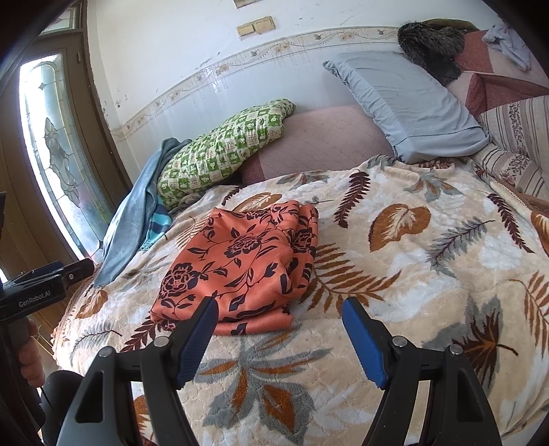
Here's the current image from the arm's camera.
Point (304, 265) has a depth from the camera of 0.26 metres.
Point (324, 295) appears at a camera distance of 0.27 metres.
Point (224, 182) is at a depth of 0.72 metres.
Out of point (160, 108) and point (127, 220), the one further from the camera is point (160, 108).
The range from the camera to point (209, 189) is 0.69 metres.
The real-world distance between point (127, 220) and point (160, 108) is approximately 0.75 metres.
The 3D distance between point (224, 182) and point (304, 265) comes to 0.57 metres.
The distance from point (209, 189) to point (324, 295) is 0.57 metres.
